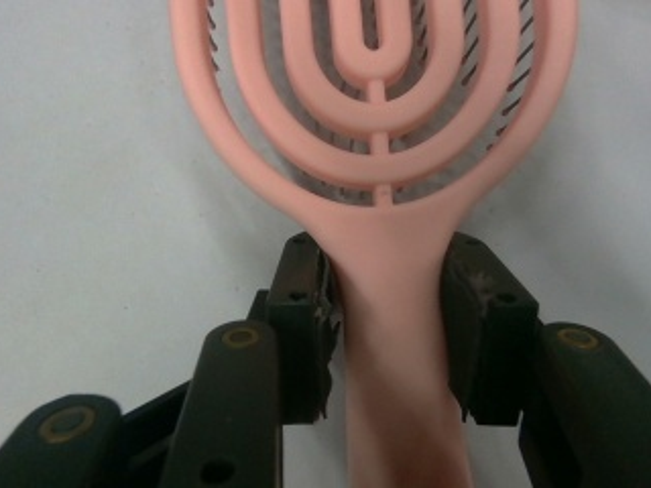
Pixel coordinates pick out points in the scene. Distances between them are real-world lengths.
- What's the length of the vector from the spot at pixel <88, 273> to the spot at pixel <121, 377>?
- 1 inch
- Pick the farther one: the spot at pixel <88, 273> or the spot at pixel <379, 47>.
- The spot at pixel <88, 273>
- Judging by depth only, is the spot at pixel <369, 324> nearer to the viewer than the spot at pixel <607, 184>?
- Yes
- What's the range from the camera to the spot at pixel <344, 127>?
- 3 inches
